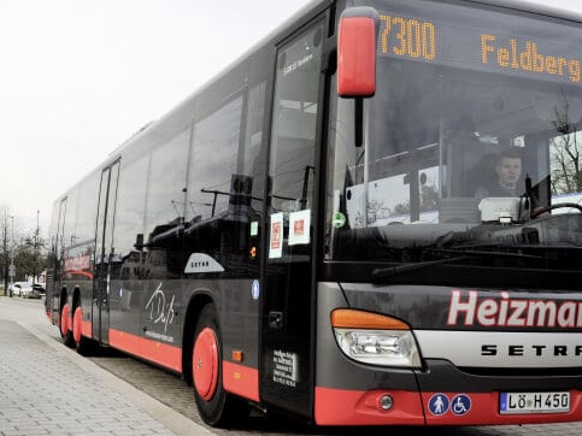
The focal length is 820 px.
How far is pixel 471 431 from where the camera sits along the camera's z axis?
7473 mm

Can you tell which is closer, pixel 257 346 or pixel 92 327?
pixel 257 346

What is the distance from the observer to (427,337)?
5.01 meters

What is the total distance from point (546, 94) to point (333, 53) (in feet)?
5.07

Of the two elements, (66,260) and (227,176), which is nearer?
(227,176)

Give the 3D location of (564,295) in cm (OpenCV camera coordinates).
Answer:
(181, 51, 540)

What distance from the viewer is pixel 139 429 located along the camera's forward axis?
22.0 ft

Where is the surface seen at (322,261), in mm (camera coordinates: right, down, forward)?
(199, 280, 5194)

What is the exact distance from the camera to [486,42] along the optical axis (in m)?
5.61

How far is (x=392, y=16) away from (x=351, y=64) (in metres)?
0.73

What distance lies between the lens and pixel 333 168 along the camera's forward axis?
5.27m

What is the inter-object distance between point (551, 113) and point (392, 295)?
6.05 ft

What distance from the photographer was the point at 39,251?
79.4m

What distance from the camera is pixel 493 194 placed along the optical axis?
535 centimetres

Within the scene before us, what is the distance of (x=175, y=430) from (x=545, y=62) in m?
4.04

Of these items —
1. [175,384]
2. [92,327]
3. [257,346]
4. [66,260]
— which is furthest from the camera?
[66,260]

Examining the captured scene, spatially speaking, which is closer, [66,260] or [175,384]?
[175,384]

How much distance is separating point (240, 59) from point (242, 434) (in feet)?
11.0

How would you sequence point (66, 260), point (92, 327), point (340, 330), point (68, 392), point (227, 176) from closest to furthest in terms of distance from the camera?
point (340, 330) < point (227, 176) < point (68, 392) < point (92, 327) < point (66, 260)

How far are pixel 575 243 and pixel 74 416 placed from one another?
4.54 m

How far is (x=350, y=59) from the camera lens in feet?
16.0

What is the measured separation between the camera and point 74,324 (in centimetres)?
1473

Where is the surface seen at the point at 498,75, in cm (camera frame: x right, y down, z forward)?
(141, -97, 558)
